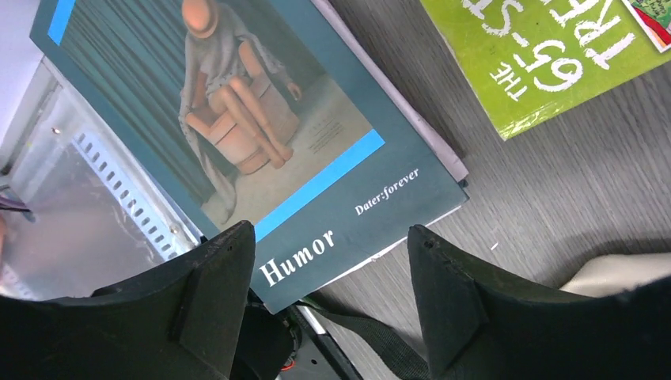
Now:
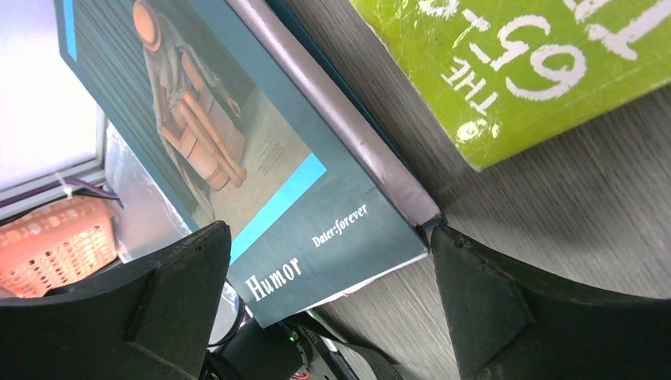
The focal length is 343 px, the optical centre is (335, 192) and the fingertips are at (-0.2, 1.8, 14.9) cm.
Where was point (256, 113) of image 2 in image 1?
[320, 97]
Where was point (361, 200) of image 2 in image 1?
[414, 165]
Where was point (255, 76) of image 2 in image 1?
[326, 64]
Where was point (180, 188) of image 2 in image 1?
[192, 177]
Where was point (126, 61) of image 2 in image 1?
[153, 47]
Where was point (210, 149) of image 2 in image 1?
[252, 132]
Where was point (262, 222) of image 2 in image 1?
[299, 200]
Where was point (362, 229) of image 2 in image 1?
[409, 191]
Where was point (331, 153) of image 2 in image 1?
[393, 127]
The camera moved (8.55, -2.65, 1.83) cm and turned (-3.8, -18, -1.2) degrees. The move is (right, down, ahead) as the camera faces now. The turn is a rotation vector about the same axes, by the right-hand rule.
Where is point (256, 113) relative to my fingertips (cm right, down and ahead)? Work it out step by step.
Match in image 1: (320, 97)
Lens distortion: small
Corrected for the turn = (320, 97) rotated by (3.8, 18, 1.2) degrees = (433, 69)
Shift in x = 433 - 256 = 177 px
Pixels from centre = 433 - 335 = 98 px
Depth = (focal length * move right - pixels from centre * move ahead) / shift = (343 * 8.55 - 98 * 1.83) / 177 = (2932.65 - 179.34) / 177 = 2753.31 / 177 = 15.6 cm
Right of the camera = (x - centre x) * depth / focal length = (256 - 335) * 15.6 / 343 = -3.6 cm
Down from the camera = (y - centre y) * depth / focal length = (113 - 192) * 15.6 / 343 = -3.6 cm
From the fingertips = (right, down, depth) - fingertips = (-3.6, -3.6, 15.6) - (-0.2, 1.8, 14.9) = (-3.4, -5.4, 0.7) cm
Would the fingertips close on that exact spot? no
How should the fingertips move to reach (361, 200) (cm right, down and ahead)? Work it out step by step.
Match in image 1: (414, 165)
Lens distortion: small
Corrected for the turn = (414, 165) rotated by (3.8, 18, 1.2) degrees = (543, 140)
Shift in x = 543 - 361 = 182 px
Pixels from centre = 543 - 335 = 208 px
Depth = (focal length * move right - pixels from centre * move ahead) / shift = (343 * 8.55 - 208 * 1.83) / 182 = (2932.65 - 380.64) / 182 = 2552.01 / 182 = 14.0 cm
Right of the camera = (x - centre x) * depth / focal length = (361 - 335) * 14.0 / 343 = 1.1 cm
Down from the camera = (y - centre y) * depth / focal length = (200 - 192) * 14.0 / 343 = 0.3 cm
From the fingertips = (right, down, depth) - fingertips = (1.1, 0.3, 14.0) - (-0.2, 1.8, 14.9) = (1.3, -1.5, -0.9) cm
Would the fingertips close on that exact spot? maybe
